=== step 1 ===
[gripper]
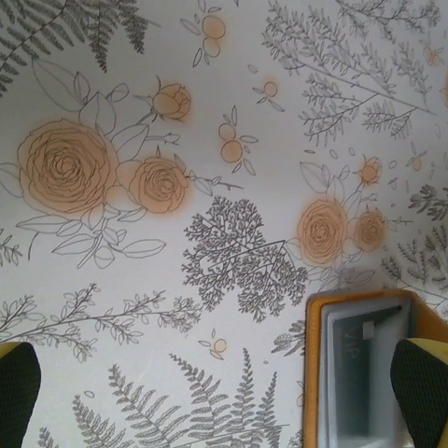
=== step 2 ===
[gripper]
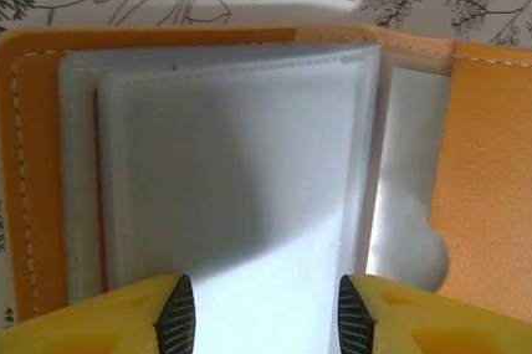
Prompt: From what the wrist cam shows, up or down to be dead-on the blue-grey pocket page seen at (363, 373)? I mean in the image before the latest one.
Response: down

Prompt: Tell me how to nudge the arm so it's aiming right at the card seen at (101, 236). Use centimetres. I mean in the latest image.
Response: 3.0cm to the left / 1.4cm up

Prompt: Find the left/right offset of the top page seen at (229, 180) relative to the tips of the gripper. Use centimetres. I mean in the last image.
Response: 0.7cm to the left

